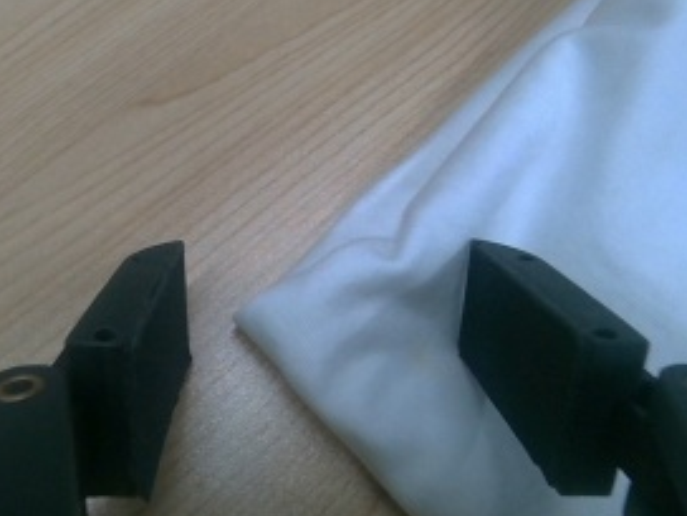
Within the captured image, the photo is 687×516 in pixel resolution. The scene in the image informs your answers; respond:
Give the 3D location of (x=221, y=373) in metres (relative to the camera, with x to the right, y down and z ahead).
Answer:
(-0.024, 0.022, 0.104)

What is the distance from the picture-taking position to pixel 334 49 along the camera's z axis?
144 millimetres

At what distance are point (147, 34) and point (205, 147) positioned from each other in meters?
0.040

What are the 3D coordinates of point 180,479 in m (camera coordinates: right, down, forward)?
(-0.029, 0.040, 0.095)

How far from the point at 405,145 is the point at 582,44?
0.044m

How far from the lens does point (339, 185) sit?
126mm

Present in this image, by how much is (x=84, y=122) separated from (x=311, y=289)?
7.3cm

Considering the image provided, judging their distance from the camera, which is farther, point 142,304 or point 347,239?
point 347,239

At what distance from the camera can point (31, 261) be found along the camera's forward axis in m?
0.107

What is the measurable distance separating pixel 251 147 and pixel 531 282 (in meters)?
0.071

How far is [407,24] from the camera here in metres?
0.152

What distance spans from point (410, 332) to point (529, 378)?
0.069ft

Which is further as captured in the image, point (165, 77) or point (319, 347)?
point (165, 77)

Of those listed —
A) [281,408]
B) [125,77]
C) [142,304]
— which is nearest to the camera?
[142,304]

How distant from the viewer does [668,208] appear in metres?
0.115

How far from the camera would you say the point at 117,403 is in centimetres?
6.4

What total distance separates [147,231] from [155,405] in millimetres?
52

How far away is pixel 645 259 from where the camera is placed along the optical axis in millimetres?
109

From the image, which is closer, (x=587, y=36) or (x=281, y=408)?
(x=281, y=408)

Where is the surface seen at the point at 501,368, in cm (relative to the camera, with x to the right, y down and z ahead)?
(2.4, 1.7, 8.8)

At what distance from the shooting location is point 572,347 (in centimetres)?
7.4

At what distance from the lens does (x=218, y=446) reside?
9.9 centimetres

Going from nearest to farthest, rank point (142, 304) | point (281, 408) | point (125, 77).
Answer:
point (142, 304) → point (281, 408) → point (125, 77)
